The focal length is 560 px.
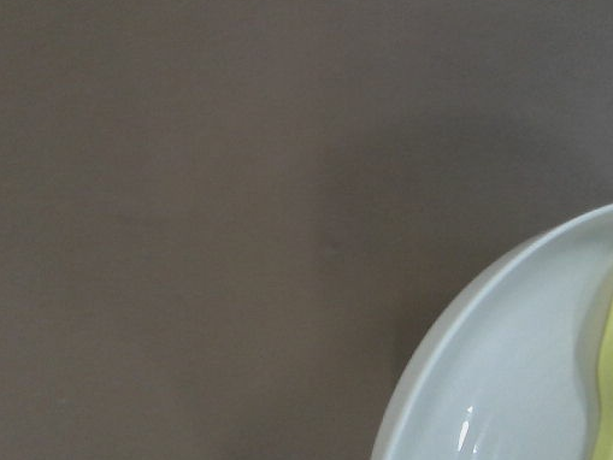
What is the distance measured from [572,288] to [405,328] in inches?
2.25

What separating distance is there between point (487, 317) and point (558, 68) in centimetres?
9.8

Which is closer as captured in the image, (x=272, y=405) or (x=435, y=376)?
(x=435, y=376)

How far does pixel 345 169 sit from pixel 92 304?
89 millimetres

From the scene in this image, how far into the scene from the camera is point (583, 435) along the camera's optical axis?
176 millimetres

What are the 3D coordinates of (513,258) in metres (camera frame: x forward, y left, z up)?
(0.159, -0.060, -0.008)

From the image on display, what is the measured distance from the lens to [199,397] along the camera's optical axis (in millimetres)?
182

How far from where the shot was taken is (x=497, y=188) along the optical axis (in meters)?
0.199

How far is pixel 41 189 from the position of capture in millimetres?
164

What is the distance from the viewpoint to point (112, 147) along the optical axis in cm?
16.6

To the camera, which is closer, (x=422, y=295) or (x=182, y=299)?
(x=182, y=299)

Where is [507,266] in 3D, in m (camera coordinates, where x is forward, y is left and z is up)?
(0.158, -0.058, -0.011)

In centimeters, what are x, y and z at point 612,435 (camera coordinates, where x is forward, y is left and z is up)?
(17.5, -9.9, -6.6)

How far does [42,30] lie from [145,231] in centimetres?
6.2

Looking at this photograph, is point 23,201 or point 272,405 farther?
point 272,405

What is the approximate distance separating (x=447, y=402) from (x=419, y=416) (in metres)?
0.010

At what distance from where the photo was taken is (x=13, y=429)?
17.0 centimetres

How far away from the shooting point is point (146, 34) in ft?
0.540

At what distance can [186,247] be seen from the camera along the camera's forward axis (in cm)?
17.5

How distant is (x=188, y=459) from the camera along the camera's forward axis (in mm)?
184

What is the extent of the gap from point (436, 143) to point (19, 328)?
0.144 meters
